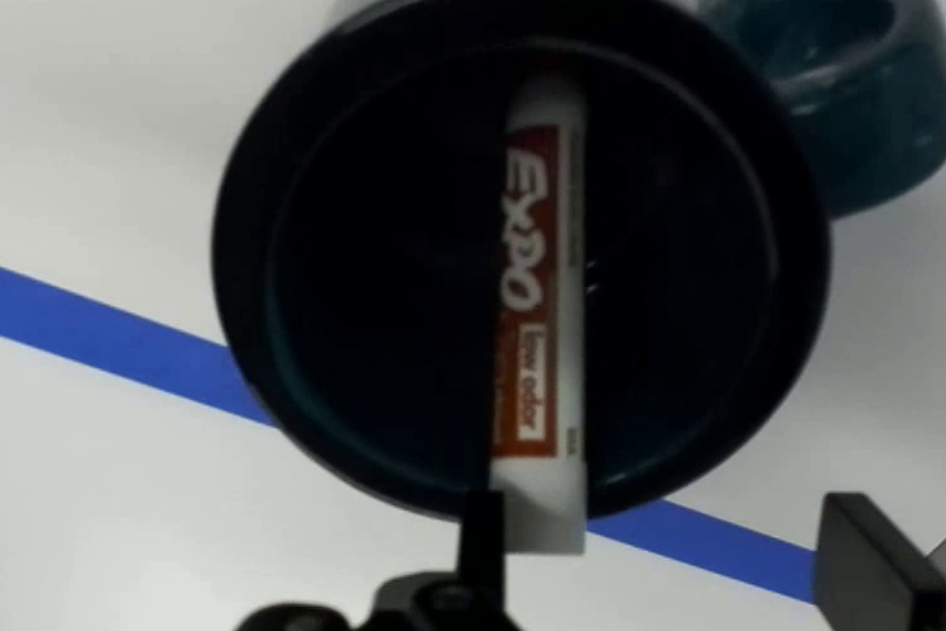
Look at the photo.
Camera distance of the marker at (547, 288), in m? I'd say 0.18 m.
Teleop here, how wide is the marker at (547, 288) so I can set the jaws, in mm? It measures about 16 mm.
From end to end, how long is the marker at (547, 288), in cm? My estimate is 9 cm.
